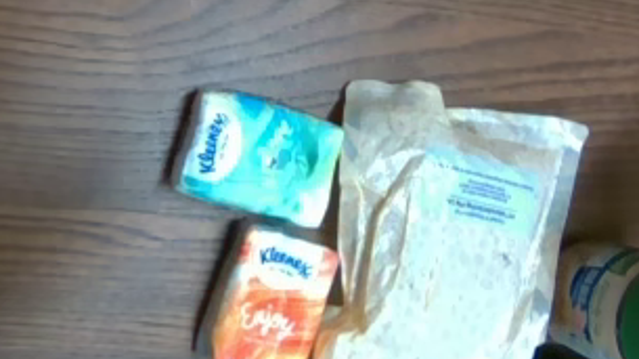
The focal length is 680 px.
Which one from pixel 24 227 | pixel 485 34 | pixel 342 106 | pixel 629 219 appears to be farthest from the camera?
pixel 629 219

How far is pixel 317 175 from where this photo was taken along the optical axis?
1.113 ft

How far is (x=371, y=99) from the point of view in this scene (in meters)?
0.37

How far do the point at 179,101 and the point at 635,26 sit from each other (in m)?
0.28

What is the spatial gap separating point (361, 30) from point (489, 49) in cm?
7.9

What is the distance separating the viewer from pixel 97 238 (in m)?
0.33

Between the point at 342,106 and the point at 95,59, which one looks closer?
the point at 95,59

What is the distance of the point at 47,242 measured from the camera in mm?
320

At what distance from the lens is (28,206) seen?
31.5cm

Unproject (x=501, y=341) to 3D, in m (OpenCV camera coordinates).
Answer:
(0.092, 0.083, 0.384)

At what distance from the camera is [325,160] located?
34.0 cm

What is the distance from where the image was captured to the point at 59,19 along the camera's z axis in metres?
0.31

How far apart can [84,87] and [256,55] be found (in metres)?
0.09

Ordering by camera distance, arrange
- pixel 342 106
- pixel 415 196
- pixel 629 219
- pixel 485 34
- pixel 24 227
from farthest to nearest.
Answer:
1. pixel 629 219
2. pixel 485 34
3. pixel 342 106
4. pixel 415 196
5. pixel 24 227

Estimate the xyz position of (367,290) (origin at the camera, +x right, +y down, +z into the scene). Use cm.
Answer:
(2.2, 5.4, 34.7)

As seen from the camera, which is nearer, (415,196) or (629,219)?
(415,196)

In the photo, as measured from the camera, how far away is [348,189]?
349 mm

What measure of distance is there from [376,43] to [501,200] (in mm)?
104

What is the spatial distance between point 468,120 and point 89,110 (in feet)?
0.66

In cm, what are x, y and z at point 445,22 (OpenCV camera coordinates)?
(6.8, -8.8, 39.4)

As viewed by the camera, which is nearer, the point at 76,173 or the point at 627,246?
the point at 76,173

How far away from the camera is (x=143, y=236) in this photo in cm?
33.8

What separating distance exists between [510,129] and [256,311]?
17.4cm
